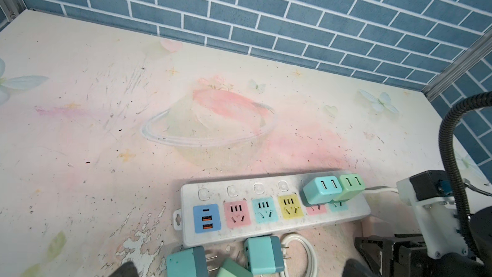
As seen in the picture, which way should the gripper move horizontally to make room between itself and the white power strip at [274, 230]?
1: right
2: left
2: left
The white power strip at [274, 230] stays put; if you carried the green plug at [350, 184] there, would you move it right or left across the image?
1: right
2: left
2: left
Should the robot move its gripper left or right to line up with the teal plug at [323, 190]?
1: left
2: right
2: right
Along the gripper's pointing axis, does a displacement of 4 inches leave the fingertips short of the plane level with the white power strip at [274, 230]?
1: No
2: Yes
2: Yes
Is advancing the gripper 4 inches too little to take its fingertips up to the green plug at [350, 184]?
1: No
2: Yes
2: Yes
